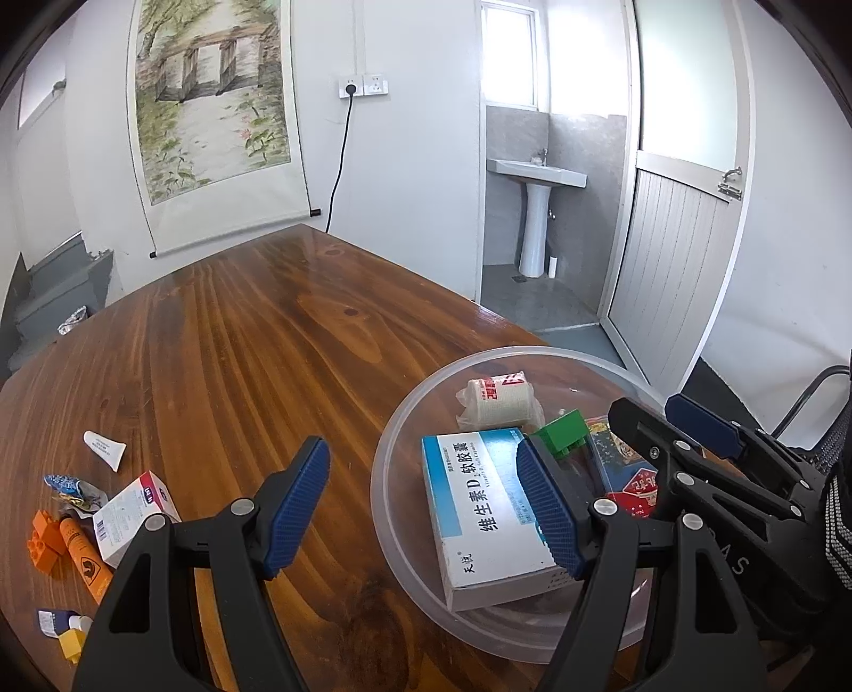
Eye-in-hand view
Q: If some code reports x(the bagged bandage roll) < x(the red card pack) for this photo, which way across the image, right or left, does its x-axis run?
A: right
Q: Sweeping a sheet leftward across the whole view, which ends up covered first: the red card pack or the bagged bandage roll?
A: the red card pack
